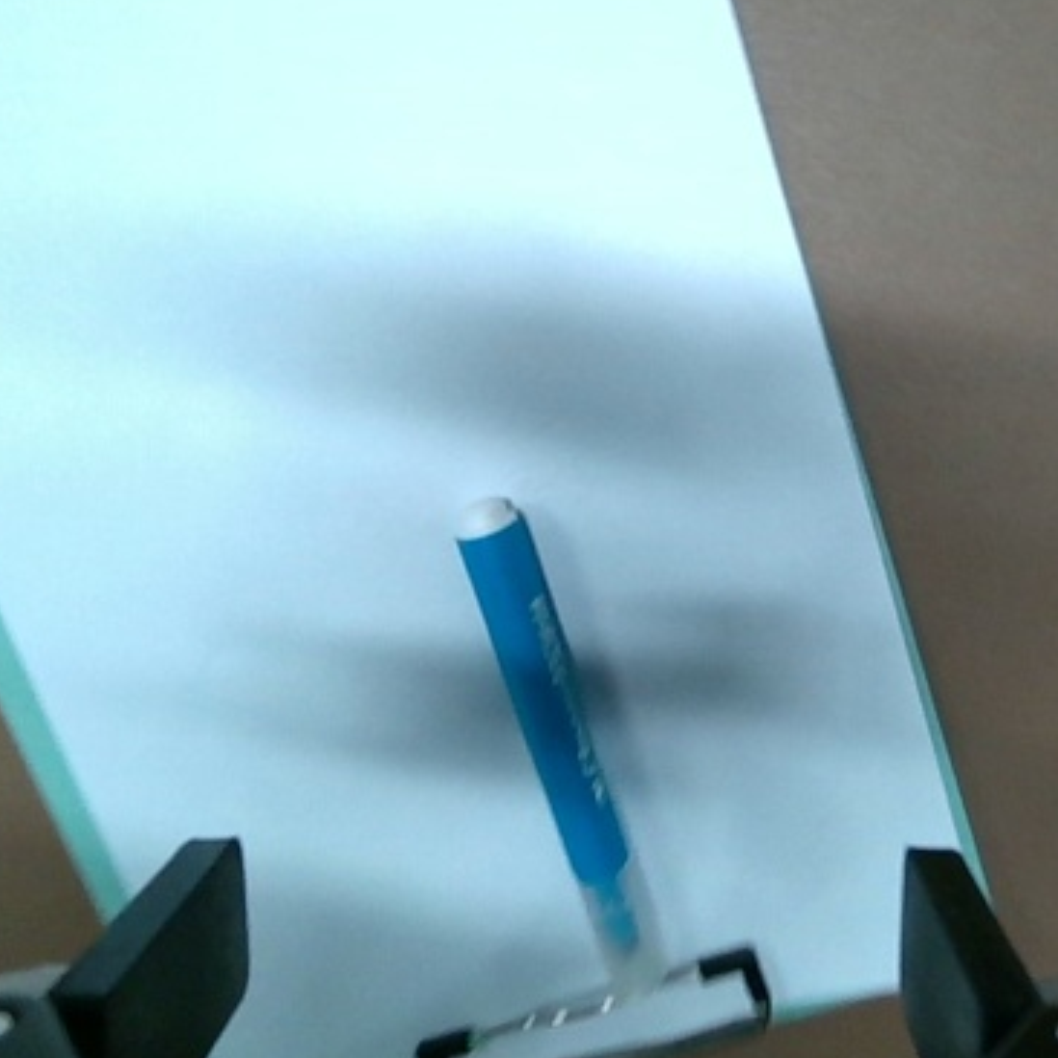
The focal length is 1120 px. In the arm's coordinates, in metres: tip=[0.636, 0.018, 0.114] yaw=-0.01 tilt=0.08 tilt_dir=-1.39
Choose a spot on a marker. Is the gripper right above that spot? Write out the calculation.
Marker: pixel (550, 735)
Spot straight below the gripper: (601, 623)
Gap right in the picture ≈ -0.013 m
Gap up in the picture ≈ -0.024 m
Picture right, in the arm's axes = (cos(yaw), sin(yaw)) = (cos(-0.01), sin(-0.01)) = (1.000, -0.010)
Picture up, in the arm's axes = (-sin(yaw), cos(yaw)) = (0.010, 1.000)
Move = gap right × picture right + gap up × picture up = -0.013 × (1.000, -0.010) + (-0.024) × (0.010, 1.000) = (-0.013, -0.024) m
New position = tip + move = (0.636, 0.018) + (-0.013, -0.024) = (0.623, -0.006) m
Distance to move = √((-0.013)² + (-0.024)²) = 0.027 m
Lined up (within 0.02 m)? 0.027 ≥ 0.02, so no
